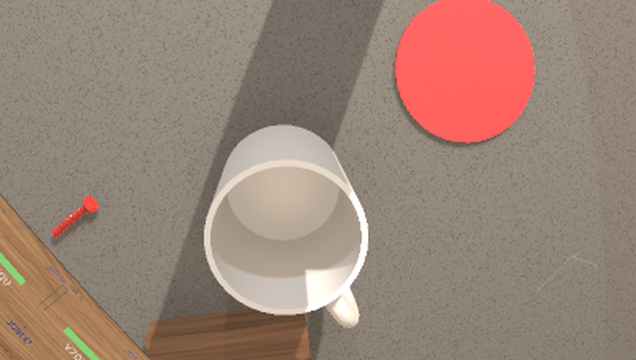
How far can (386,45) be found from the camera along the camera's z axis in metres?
0.36

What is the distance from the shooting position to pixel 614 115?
1.262ft

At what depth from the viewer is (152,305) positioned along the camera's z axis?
1.293ft

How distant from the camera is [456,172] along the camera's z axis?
38.7cm

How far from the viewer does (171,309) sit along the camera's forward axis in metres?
0.40

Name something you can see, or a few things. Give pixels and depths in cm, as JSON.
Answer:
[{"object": "coaster", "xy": [464, 69], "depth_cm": 36.7}, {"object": "block", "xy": [228, 349], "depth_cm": 37.5}, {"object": "mug", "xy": [287, 226], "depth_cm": 38.3}, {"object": "bolt", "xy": [86, 207], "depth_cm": 36.3}]

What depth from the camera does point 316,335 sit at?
40.8 centimetres

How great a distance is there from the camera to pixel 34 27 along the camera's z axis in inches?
13.56
